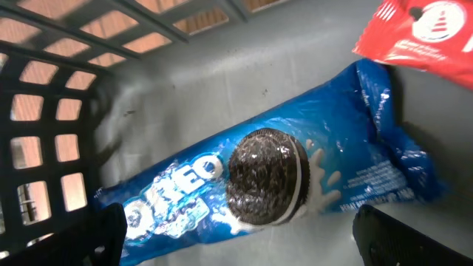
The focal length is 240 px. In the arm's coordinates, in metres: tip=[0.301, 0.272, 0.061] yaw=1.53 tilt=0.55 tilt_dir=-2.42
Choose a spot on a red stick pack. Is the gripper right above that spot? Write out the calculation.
Red stick pack: at (417, 34)
Spot straight below the gripper: (252, 202)
Error right in the picture ≈ 0.064 m
Error up in the picture ≈ 0.073 m
Picture right, in the arm's axes = (cos(yaw), sin(yaw)) = (cos(1.53), sin(1.53)) = (0.041, 0.999)
Picture up, in the arm's axes = (-sin(yaw), cos(yaw)) = (-0.999, 0.041)
Move = error right × picture right + error up × picture up = 0.064 × (0.041, 0.999) + 0.073 × (-0.999, 0.041) = (-0.070, 0.067) m
New position = tip + move = (0.301, 0.272) + (-0.070, 0.067) = (0.231, 0.339) m
Distance to move = √((-0.070)² + 0.067²) = 0.097 m
Lined up (within 0.02 m)? 0.097 ≥ 0.02, so no
